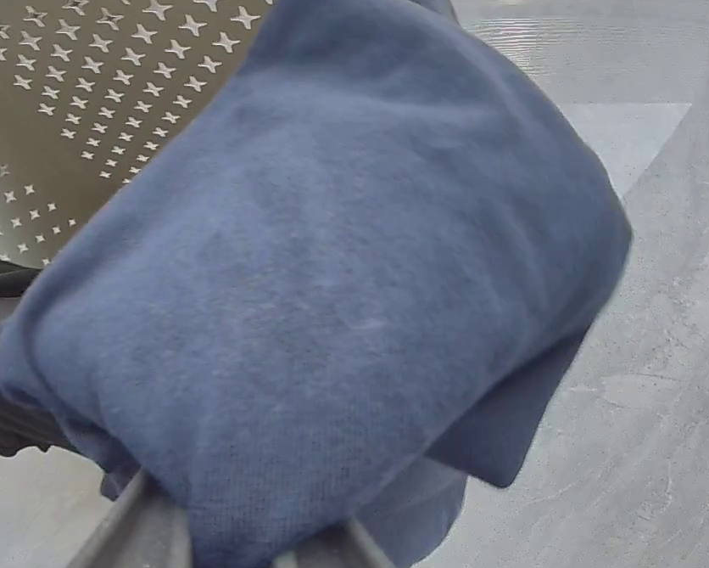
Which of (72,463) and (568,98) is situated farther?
(568,98)

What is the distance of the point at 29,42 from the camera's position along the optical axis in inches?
9.72

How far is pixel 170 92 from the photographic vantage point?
1.057 feet

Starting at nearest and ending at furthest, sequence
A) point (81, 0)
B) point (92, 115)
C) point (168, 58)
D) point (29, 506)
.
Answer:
point (81, 0), point (168, 58), point (92, 115), point (29, 506)

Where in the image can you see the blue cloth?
(317, 226)

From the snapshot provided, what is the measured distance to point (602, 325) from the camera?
44.7cm

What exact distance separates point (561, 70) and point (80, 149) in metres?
0.619

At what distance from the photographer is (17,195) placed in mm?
344

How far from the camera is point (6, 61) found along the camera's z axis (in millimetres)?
257

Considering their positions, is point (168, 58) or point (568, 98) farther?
point (568, 98)

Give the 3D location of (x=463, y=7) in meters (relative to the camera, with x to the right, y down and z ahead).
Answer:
(0.190, -0.407, 0.607)

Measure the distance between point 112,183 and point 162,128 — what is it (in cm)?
12.9

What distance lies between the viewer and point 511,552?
38.5 centimetres

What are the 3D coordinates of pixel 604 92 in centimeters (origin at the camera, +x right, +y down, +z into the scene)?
(34.5, -23.2, 54.0)

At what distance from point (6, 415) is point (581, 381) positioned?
1.511 feet

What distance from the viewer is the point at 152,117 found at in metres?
0.352

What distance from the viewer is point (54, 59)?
268 millimetres

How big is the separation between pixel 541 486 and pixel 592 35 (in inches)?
23.02
